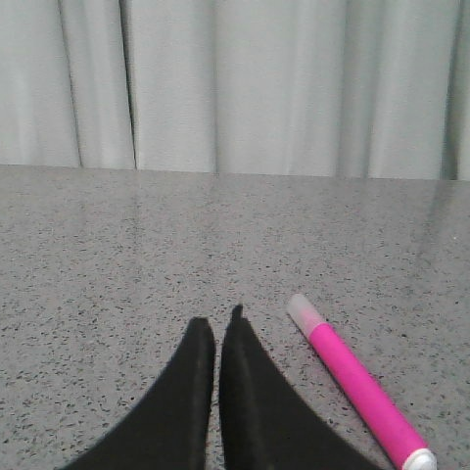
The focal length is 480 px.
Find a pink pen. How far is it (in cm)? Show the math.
Location: (357, 385)
Edges: (346, 396), (372, 377)
Apparent size = √((372 − 346)² + (396 − 377)²) = 32 px
True size ≈ 1.6 cm
Depth = focal length × true size / apparent size = 480 × 1.6 / 32 = 24.0 cm
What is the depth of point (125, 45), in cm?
57.3
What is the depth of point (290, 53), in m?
0.57
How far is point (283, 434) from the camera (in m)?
0.07
